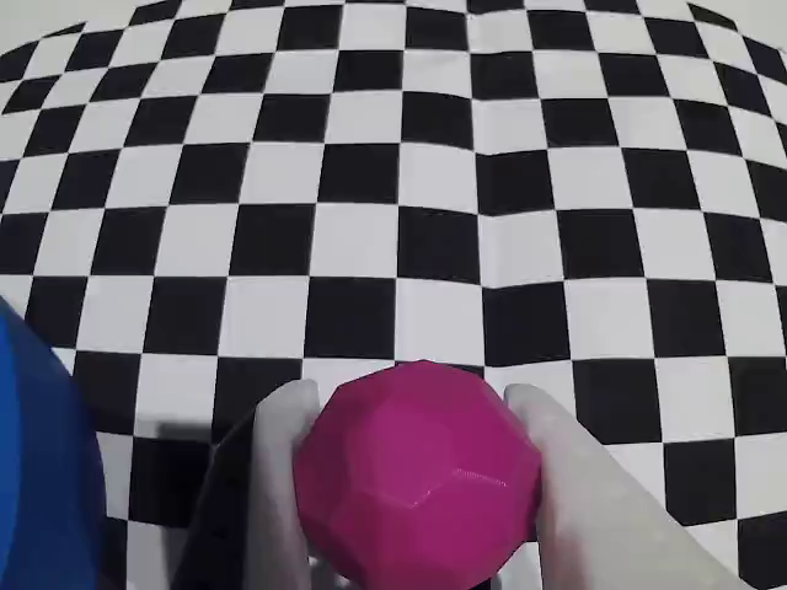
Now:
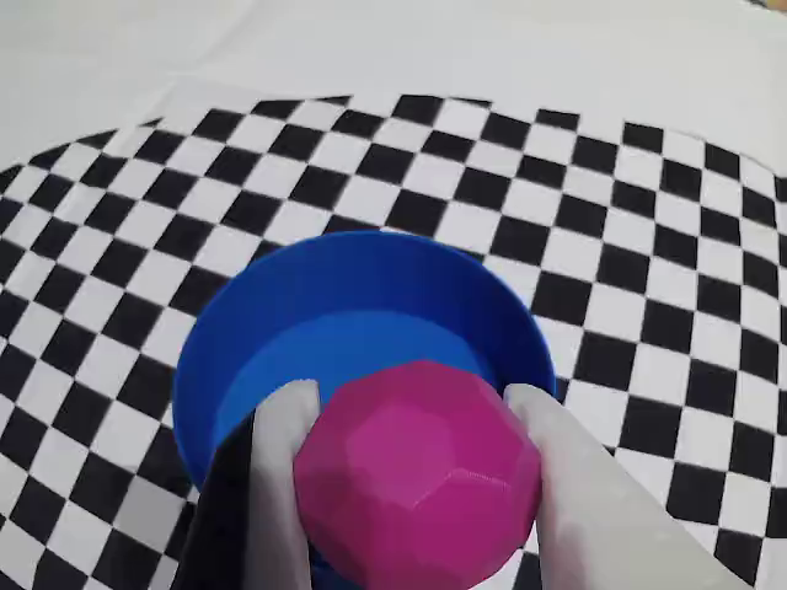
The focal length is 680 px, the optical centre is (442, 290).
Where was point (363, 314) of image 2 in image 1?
out of view
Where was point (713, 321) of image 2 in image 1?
[349, 211]
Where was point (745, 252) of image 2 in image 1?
[408, 96]
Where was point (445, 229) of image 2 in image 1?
[14, 197]
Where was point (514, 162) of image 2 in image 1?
[95, 85]
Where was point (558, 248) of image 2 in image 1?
[129, 175]
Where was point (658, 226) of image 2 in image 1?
[268, 100]
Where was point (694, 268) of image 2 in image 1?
[318, 142]
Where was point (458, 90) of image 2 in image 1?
[56, 26]
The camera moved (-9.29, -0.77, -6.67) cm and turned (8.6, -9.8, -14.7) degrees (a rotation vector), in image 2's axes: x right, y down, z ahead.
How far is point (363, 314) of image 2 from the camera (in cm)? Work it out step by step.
Same point in image 1: out of view, so can't triangulate
Depth ≈ 22.9 cm
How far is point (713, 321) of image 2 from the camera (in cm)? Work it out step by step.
Same point in image 1: (349, 211)
Lens distortion: too large to triangulate
Depth ≈ 23.3 cm
